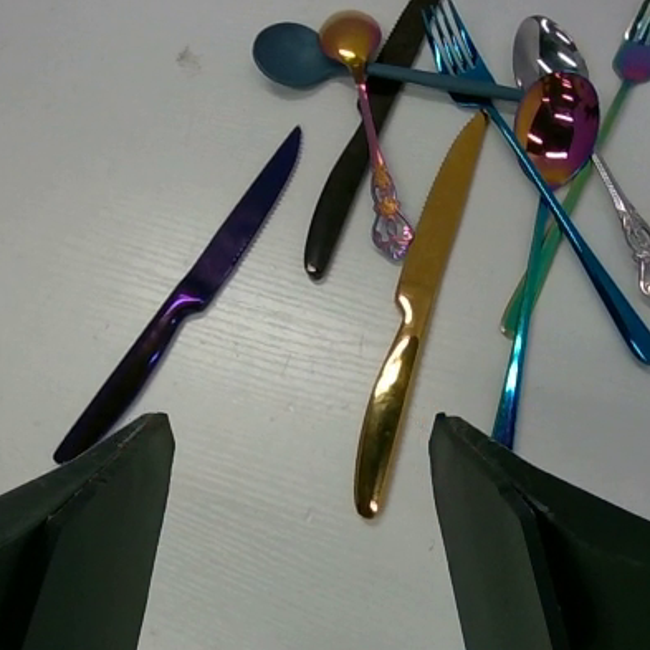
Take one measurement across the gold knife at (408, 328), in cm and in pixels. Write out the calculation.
Actual span ~ 19.8 cm
Endpoints: (357, 512), (464, 128)
Span in the image = sqrt((464 - 357)**2 + (512 - 128)**2) = 399 px
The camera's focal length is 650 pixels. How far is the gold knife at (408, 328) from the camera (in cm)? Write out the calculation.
Depth = focal length * actual span / span in the image = 650 * 19.8 / 399 = 32.3 cm
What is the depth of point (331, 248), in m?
0.323
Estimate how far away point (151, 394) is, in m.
0.320
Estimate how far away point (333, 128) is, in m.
0.350
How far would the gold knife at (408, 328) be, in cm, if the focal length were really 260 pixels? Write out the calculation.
Depth = focal length * actual span / span in the image = 260 * 19.8 / 399 = 12.9 cm
